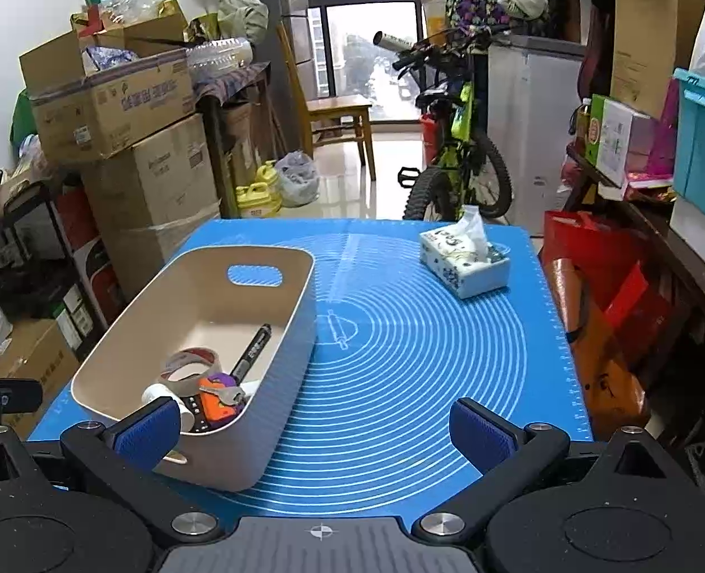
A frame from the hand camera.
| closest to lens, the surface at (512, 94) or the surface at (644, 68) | The surface at (644, 68). |
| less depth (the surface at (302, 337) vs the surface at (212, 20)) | The surface at (302, 337). |
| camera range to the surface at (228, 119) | 5.3 feet. |
